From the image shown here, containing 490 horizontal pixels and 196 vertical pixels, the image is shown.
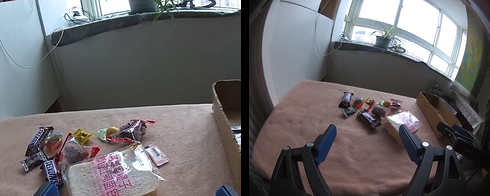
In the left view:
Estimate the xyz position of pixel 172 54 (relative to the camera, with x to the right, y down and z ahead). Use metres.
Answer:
(0.210, -0.189, 0.767)

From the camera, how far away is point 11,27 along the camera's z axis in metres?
0.63

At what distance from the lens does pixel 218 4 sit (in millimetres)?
1265

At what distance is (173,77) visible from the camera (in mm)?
811

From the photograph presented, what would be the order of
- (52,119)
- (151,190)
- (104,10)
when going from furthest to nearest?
(104,10), (52,119), (151,190)

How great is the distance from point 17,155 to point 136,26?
24.97 inches

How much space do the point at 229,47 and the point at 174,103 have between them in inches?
14.36

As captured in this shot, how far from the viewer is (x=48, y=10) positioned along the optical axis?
2.799ft

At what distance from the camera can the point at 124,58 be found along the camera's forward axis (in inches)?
32.11

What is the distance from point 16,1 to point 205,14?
0.76m

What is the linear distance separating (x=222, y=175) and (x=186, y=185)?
0.179 feet

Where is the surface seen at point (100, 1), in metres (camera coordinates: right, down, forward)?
(-0.175, -0.821, 1.462)

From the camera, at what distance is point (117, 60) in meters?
0.82

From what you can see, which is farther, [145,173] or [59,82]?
[59,82]

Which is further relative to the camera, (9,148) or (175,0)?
(175,0)

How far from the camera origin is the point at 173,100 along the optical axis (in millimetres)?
859

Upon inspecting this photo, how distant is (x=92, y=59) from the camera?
845 mm

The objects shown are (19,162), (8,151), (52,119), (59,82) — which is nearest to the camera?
(19,162)

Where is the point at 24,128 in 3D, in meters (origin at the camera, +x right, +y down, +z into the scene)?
(-0.248, 0.070, 0.443)

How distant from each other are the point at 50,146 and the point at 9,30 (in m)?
0.54

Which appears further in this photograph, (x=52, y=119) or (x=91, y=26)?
(x=91, y=26)

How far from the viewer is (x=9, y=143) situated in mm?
395

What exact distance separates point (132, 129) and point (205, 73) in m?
0.61
